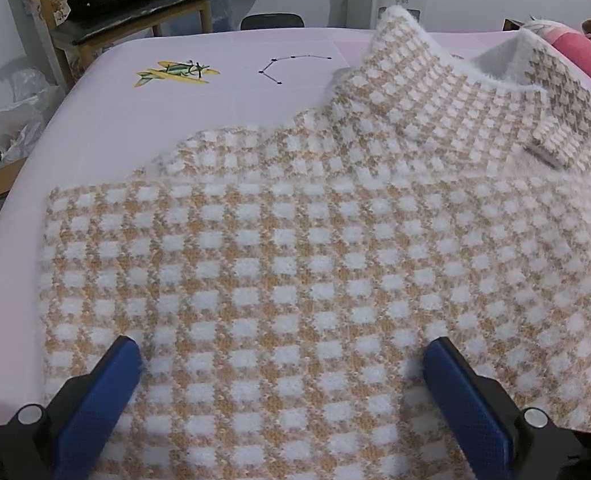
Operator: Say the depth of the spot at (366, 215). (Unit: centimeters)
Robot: 13.3
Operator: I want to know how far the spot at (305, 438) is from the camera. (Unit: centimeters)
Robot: 8.8
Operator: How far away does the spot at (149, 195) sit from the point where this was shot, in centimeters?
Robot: 12.1
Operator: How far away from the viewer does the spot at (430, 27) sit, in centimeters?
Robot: 125.5
